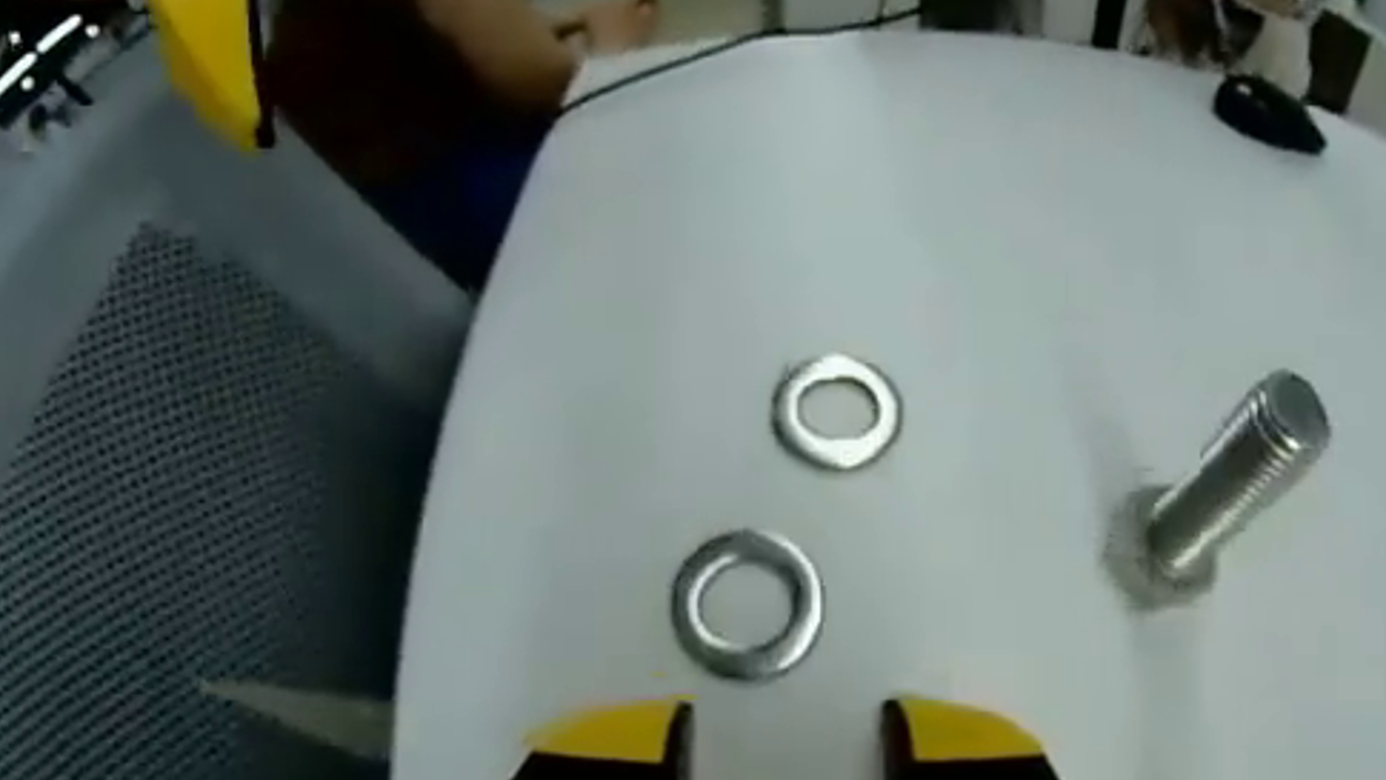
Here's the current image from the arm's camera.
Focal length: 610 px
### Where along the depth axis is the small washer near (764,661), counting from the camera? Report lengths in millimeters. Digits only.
130

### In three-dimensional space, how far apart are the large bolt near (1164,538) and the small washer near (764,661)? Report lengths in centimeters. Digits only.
9.8

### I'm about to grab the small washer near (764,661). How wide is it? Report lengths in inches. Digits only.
1.4

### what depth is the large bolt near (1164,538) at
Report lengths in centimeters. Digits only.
11.8

